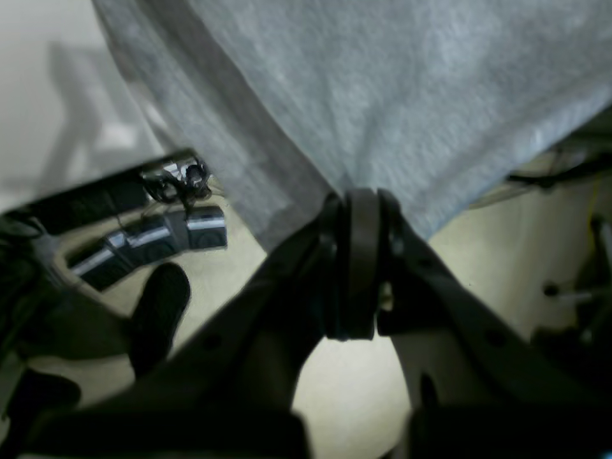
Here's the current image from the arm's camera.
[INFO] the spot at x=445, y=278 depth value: 0.077 meters
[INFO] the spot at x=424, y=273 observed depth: 0.079 meters
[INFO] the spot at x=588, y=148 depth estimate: 0.314 meters
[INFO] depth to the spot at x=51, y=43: 0.226 meters
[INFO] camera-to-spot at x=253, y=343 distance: 0.067 meters
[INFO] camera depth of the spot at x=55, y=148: 0.245 meters
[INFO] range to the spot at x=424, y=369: 0.079 meters
